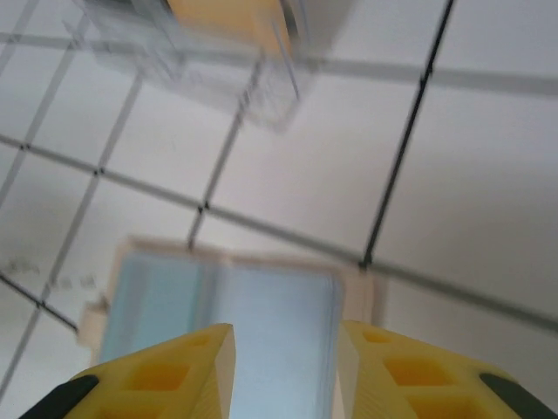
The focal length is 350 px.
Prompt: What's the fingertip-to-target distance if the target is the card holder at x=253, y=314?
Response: 3.2 in

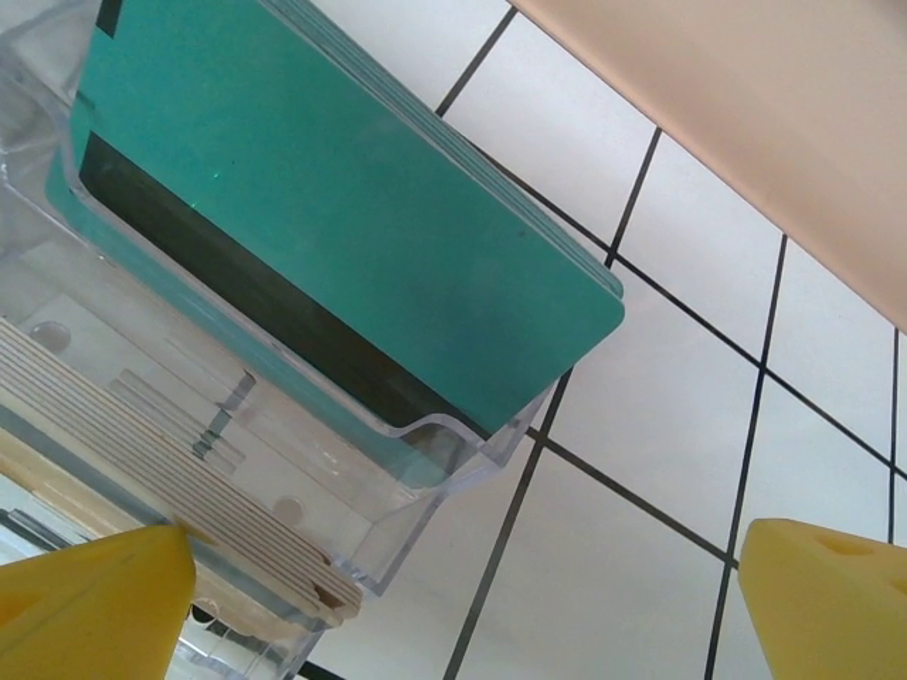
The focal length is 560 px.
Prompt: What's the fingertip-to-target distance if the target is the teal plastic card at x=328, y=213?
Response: 2.3 in

